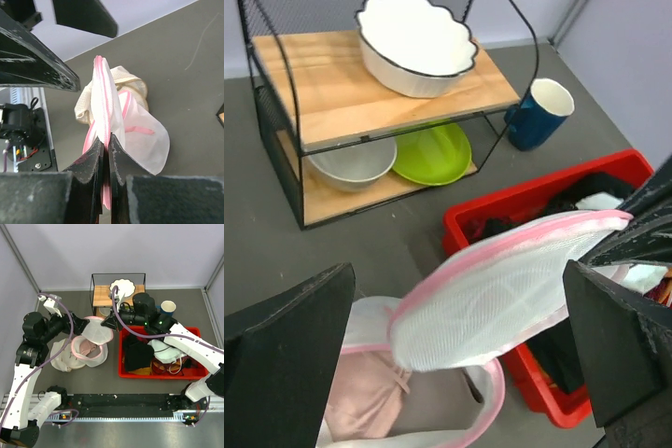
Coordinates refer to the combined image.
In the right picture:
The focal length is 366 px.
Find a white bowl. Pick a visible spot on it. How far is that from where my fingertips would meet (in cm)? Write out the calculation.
Where the fingertips would meet: pixel (457, 271), depth ≈ 14.9 cm
White bowl: pixel (417, 48), depth ≈ 40.6 cm
Forward = object depth - fingertip depth = 40.6 - 14.9 = 25.7 cm
Right of the fingertips ≈ -4.3 cm
Down from the fingertips ≈ -21.7 cm
Total distance = sqrt(forward^2 + right^2 + down^2) = sqrt(25.7^2 + (-4.3)^2 + (-21.7)^2) = 33.9 cm
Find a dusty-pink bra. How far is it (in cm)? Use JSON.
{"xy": [361, 393], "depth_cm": 40.2}
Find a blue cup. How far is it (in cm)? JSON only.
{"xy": [538, 112], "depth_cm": 59.2}
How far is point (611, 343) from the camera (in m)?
0.102
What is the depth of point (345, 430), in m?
0.375
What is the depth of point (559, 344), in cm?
42.7
